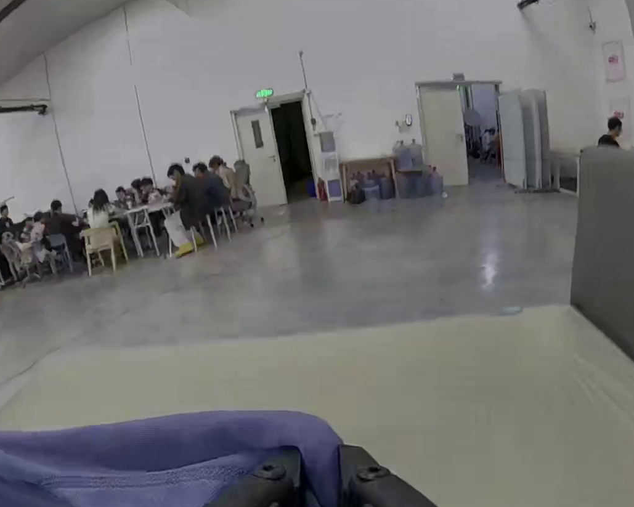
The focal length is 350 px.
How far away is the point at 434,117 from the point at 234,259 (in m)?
4.837

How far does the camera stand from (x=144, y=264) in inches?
181.60

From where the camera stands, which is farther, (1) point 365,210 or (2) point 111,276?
(1) point 365,210

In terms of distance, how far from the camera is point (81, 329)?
8.979ft

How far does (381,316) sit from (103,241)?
169.92 inches

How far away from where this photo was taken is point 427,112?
6326 mm

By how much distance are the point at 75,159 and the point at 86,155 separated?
35.3 cm

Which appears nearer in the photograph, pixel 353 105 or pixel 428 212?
pixel 428 212

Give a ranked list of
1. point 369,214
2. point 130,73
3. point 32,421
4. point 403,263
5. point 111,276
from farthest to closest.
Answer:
point 130,73 > point 369,214 > point 111,276 > point 403,263 > point 32,421

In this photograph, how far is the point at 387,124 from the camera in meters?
6.458

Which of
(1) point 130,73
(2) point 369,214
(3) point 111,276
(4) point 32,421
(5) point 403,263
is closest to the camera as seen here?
(4) point 32,421

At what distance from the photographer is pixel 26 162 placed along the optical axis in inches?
265.59

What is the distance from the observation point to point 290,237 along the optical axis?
15.151 feet

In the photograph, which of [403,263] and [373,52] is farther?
[373,52]

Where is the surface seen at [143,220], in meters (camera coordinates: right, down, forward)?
(-2.627, -0.562, 4.939)

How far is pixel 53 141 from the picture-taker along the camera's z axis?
21.788ft

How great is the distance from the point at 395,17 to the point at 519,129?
3112 mm

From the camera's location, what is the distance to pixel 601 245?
75.3 centimetres

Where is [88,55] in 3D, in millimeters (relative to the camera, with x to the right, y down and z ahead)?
(-5042, -4675, 6101)

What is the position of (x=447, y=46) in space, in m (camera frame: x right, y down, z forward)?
(2.490, -4.125, 5.884)

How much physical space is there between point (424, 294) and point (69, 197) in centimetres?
828.3

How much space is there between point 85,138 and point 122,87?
144.7 centimetres

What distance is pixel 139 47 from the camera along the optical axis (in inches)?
240.44
